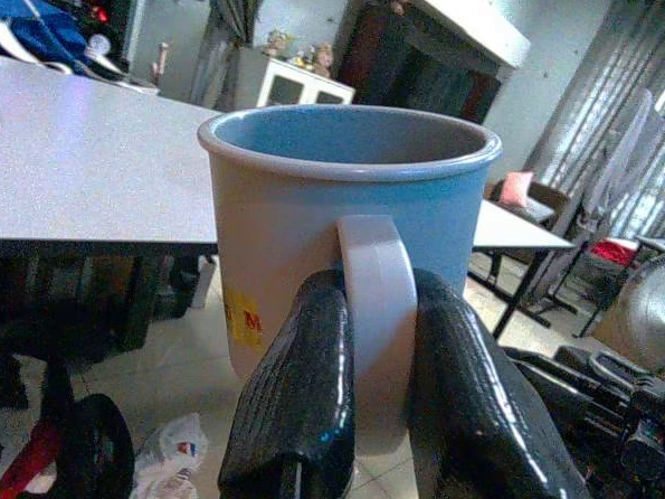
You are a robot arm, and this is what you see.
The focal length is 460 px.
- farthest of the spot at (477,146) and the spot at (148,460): the spot at (148,460)
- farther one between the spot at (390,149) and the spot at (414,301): the spot at (390,149)
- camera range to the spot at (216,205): 12.3 cm
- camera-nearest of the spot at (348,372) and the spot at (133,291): the spot at (348,372)
